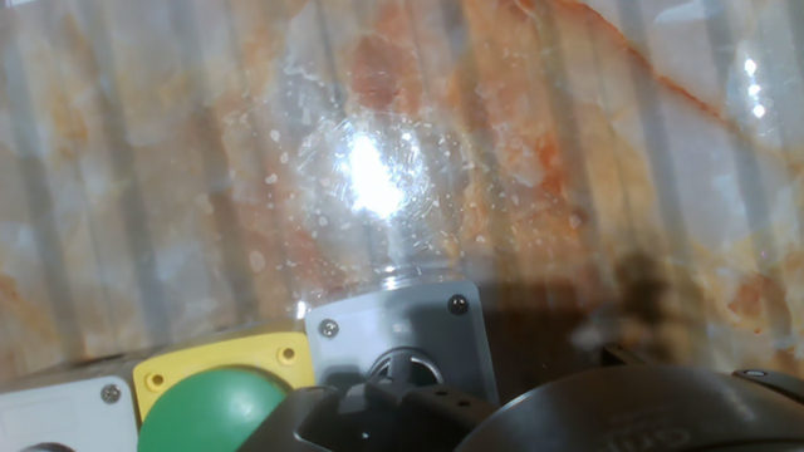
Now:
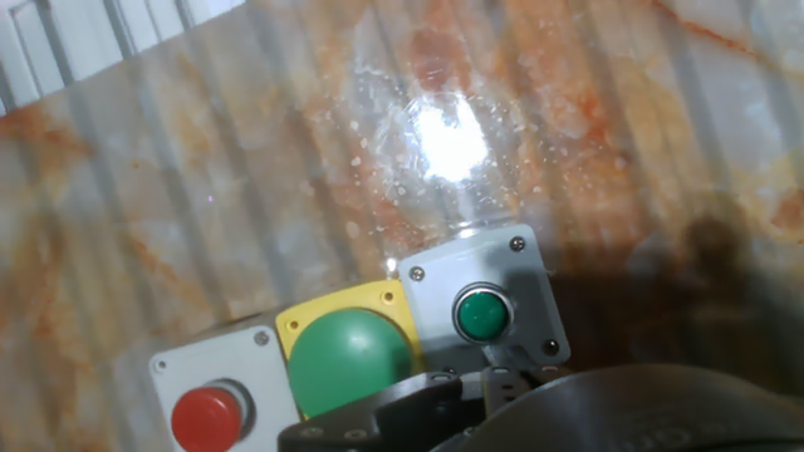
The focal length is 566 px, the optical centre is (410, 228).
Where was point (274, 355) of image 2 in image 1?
[125, 418]
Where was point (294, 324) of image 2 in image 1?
[158, 379]
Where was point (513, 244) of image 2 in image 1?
[452, 303]
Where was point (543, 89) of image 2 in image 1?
[499, 126]
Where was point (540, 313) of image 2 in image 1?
[476, 393]
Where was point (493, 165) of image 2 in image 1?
[434, 204]
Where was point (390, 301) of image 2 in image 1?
[289, 361]
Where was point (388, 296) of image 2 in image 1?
[288, 354]
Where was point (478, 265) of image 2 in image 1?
[406, 326]
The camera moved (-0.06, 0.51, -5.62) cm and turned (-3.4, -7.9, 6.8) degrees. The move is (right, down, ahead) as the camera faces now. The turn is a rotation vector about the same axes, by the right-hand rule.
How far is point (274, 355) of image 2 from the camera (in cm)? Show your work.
Same point in image 1: (125, 418)
Lens distortion: small
Corrected for the turn = (125, 418) rotated by (3.4, 7.9, -6.8) degrees = (241, 398)
Parallax in y = 398 - 355 = 43 px
Pixels from centre = 398 - 228 = 170 px
Depth = (focal length * move down - pixels from centre * move ahead) / parallax = (566 * 0.51 - 170 * (-5.62)) / 43 = (288.66 - (-955.4)) / 43 = 1244.06 / 43 = 28.9 cm
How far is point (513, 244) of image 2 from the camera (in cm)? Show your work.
Same point in image 1: (452, 303)
Lens distortion: small
Corrected for the turn = (452, 303) rotated by (3.4, 7.9, -6.8) degrees = (538, 260)
Parallax in x = 538 - 513 = 25 px
Pixels from centre = 538 - 410 = 128 px
Depth = (focal length * move right - pixels from centre * move ahead) / parallax = (566 * (-0.06) - 128 * (-5.62)) / 25 = (-33.96 - (-719.36)) / 25 = 685.4 / 25 = 27.4 cm
